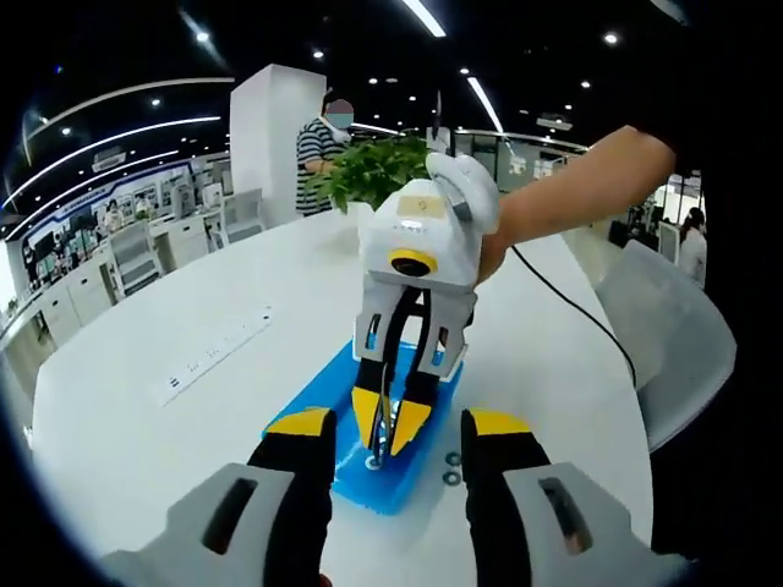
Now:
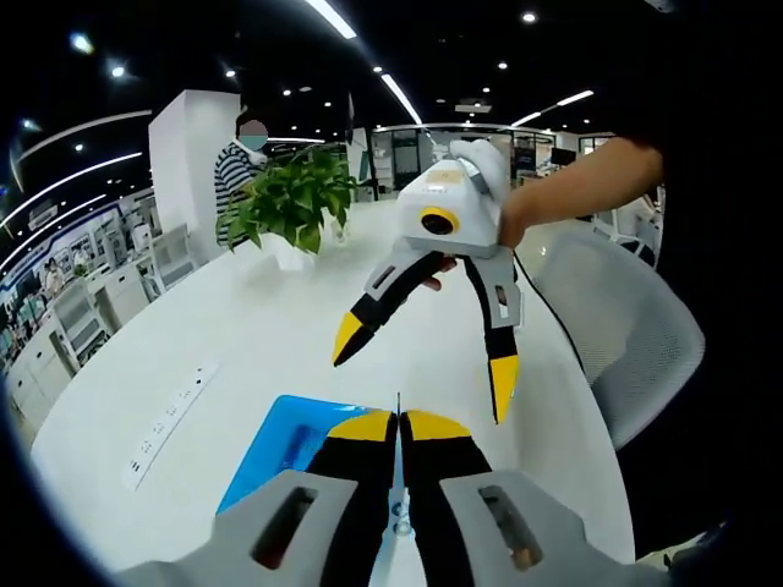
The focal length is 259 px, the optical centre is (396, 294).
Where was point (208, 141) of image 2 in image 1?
[291, 115]
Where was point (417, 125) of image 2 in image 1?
[498, 133]
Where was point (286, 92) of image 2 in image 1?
[373, 80]
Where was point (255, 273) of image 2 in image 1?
[331, 237]
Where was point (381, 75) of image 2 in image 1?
[467, 77]
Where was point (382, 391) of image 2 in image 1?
hidden
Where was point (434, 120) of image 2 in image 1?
[516, 130]
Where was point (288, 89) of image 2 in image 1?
[374, 78]
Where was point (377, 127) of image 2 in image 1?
[459, 129]
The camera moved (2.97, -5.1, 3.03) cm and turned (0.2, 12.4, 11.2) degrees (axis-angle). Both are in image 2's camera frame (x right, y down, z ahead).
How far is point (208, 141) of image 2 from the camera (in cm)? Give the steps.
Match in image 1: (291, 115)
Lens distortion: too large to triangulate
Depth ~ 208.5 cm
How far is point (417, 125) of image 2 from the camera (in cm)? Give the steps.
Match in image 1: (498, 133)
Lens distortion: too large to triangulate
Depth ~ 508.7 cm
